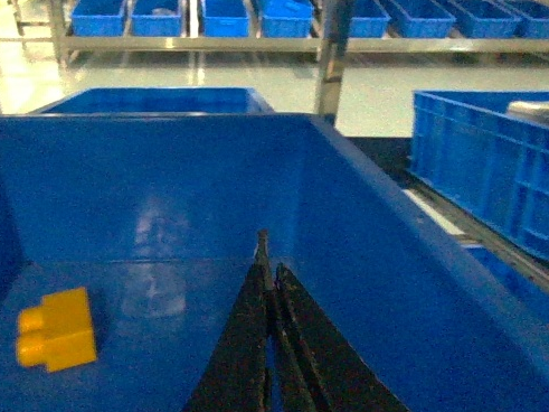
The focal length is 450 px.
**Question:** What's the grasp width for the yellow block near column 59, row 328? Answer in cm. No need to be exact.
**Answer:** 6

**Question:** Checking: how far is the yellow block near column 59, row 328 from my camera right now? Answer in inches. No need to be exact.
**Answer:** 14

